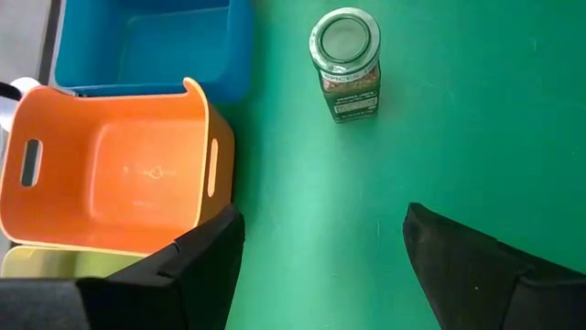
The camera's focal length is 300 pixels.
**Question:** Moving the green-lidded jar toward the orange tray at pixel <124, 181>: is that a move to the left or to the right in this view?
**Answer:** left

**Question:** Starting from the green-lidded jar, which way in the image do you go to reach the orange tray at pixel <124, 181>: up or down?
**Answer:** down

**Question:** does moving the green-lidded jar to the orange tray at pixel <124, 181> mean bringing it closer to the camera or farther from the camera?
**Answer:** farther

